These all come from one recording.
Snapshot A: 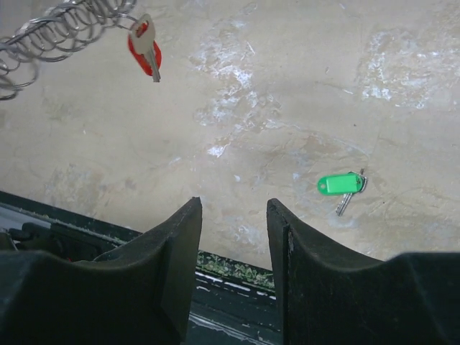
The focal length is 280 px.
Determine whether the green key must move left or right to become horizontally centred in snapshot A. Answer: left
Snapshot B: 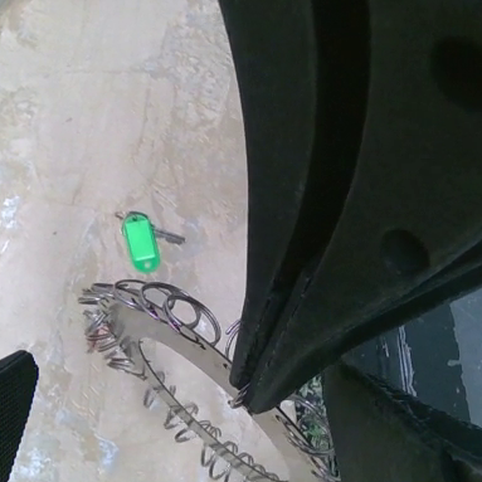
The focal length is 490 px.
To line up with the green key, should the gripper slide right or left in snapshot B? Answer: left
